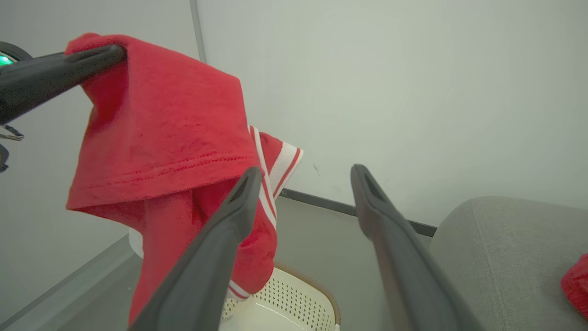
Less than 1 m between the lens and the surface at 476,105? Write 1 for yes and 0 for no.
1
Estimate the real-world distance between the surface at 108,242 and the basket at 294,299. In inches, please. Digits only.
24.3
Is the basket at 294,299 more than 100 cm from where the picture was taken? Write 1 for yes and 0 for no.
0
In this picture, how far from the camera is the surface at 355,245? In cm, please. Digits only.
83.4
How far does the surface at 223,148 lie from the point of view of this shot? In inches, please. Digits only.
5.8
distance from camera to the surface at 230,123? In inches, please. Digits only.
6.2
